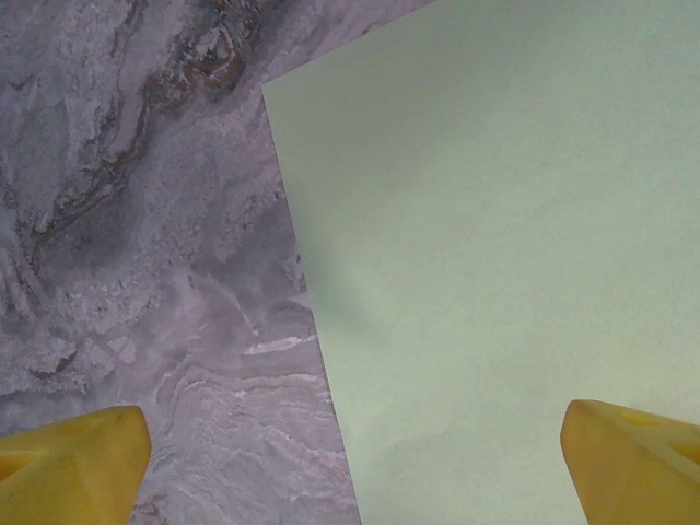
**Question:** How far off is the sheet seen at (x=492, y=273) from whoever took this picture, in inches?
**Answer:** Roughly 4.7 inches

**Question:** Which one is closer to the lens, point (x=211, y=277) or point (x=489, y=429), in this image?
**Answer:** Point (x=489, y=429)

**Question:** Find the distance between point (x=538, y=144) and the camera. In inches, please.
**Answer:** Roughly 4.4 inches

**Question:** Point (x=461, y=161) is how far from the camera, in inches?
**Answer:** Roughly 4.7 inches

